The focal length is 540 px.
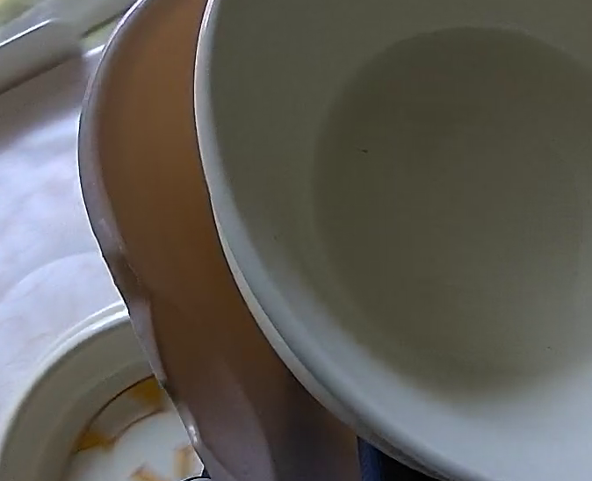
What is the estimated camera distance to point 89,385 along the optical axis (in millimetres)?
211

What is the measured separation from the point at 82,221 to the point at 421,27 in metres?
0.227

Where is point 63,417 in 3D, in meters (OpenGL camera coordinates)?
(-0.099, -0.074, -0.206)

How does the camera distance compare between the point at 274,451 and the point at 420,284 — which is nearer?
the point at 274,451

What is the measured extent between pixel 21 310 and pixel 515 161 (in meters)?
0.255

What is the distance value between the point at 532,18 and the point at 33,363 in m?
0.265

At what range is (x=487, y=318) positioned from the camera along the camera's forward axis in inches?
4.25

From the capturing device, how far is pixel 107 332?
0.689 feet

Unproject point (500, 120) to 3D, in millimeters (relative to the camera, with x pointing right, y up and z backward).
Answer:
(46, 28, -115)

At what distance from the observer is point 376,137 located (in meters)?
0.114

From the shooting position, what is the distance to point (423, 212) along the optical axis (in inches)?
4.42

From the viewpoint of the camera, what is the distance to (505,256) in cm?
11.1

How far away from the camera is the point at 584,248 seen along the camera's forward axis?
11.1cm

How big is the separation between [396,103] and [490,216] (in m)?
0.032

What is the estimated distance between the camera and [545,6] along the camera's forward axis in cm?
10.8

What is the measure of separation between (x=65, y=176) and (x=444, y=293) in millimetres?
254

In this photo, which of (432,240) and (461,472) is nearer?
(461,472)

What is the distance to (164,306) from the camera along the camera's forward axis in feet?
0.297

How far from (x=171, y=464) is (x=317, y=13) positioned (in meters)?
0.185

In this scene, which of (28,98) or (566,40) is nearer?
(566,40)

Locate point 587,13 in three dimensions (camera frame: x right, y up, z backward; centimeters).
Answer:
(6.7, 5.4, -10.5)

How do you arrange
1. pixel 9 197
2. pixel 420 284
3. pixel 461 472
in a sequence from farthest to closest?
pixel 9 197 → pixel 420 284 → pixel 461 472

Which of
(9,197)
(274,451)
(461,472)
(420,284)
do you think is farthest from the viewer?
(9,197)
